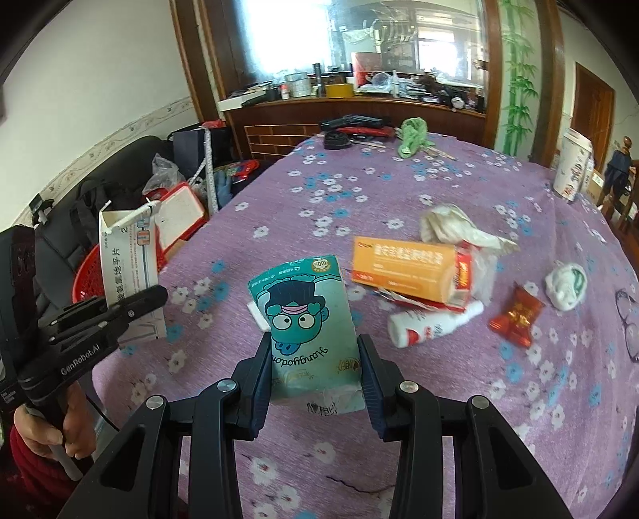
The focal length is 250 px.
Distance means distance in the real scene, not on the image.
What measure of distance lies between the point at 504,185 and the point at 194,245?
60.7cm

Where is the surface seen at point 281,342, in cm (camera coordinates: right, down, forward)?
(-1.5, 3.0, 10.5)

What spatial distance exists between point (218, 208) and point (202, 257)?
68.6 cm

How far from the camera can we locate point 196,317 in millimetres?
257

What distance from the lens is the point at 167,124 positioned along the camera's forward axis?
114.4 cm

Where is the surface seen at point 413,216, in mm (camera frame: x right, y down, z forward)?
(143, -87, 329)

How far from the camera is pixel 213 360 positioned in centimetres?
22.0

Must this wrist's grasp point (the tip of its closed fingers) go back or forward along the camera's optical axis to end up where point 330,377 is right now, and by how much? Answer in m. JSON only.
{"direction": "back", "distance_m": 0.031}

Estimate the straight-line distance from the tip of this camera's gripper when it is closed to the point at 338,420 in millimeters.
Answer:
92

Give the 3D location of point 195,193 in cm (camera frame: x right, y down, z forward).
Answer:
(-50.6, -34.9, 90.4)

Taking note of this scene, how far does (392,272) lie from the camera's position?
21.5 cm

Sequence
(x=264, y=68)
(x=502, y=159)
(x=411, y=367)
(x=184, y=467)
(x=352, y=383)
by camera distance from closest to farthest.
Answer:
(x=352, y=383)
(x=184, y=467)
(x=411, y=367)
(x=502, y=159)
(x=264, y=68)

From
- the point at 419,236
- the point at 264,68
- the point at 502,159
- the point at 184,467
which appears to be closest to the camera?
the point at 184,467

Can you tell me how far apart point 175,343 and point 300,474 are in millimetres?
189

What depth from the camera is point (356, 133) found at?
0.540 metres

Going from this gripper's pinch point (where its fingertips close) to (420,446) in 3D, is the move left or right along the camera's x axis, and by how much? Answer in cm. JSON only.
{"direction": "right", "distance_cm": 2.7}

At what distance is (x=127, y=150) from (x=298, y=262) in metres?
1.416

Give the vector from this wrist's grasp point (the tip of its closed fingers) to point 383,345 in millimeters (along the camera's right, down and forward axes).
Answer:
(61, 27, 81)

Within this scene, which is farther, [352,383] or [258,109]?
[258,109]

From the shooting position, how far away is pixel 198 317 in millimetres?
257

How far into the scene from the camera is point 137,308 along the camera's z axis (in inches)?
5.84

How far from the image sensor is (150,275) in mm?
166

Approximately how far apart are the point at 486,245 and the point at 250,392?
0.242 m

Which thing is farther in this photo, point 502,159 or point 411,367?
point 502,159

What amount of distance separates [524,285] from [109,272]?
16.73 inches

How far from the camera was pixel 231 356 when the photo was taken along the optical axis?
0.725ft

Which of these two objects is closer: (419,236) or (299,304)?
(299,304)
